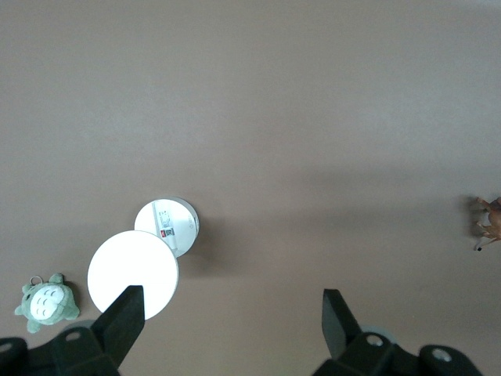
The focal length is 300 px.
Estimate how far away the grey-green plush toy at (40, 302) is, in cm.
55.9
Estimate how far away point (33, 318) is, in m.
0.57
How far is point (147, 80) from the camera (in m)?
0.57
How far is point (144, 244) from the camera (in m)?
0.41
